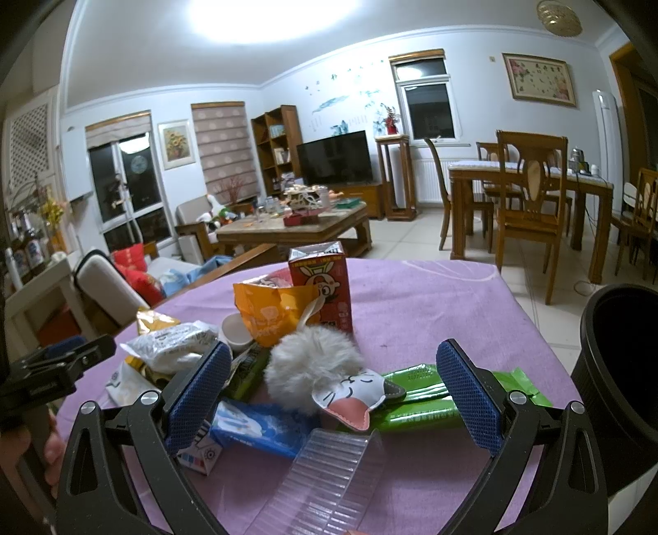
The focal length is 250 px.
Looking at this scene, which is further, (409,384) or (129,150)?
(129,150)

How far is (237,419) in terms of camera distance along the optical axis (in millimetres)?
141

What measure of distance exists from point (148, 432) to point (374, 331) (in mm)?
218

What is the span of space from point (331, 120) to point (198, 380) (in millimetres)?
4105

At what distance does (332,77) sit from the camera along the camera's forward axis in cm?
301.4

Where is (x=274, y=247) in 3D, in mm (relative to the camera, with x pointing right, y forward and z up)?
(-246, 1097, 122)

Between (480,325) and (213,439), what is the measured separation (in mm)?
244

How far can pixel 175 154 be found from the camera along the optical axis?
2.82m

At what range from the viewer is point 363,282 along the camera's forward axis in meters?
0.32

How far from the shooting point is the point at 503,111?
2106 millimetres

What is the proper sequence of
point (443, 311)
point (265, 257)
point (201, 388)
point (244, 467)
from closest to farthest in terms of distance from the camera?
point (201, 388) < point (244, 467) < point (443, 311) < point (265, 257)

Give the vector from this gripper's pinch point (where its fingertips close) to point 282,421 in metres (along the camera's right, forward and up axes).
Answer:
(-0.032, 0.012, -0.056)

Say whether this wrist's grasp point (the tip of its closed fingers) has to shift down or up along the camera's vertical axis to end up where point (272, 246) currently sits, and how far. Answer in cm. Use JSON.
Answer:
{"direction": "up", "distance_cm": 16.4}

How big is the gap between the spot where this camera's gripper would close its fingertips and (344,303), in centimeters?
8.1

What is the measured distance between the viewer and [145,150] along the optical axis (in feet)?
8.09

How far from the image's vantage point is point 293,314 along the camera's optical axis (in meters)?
0.19

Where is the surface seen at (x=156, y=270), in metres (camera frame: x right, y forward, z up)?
(-1.525, 1.861, 0.042)

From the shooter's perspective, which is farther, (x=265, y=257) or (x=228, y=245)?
(x=228, y=245)

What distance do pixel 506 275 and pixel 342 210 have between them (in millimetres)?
1371

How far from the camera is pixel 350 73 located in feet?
9.38

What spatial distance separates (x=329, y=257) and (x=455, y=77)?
3626mm

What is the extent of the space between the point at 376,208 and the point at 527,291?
2240 millimetres

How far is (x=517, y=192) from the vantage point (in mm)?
2022

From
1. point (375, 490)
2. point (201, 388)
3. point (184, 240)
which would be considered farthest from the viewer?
point (184, 240)

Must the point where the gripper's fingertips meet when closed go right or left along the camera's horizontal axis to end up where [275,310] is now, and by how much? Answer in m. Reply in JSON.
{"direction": "left", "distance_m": 0.042}

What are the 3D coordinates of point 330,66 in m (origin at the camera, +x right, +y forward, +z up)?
(0.002, 2.918, 3.179)

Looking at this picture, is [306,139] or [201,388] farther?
[306,139]
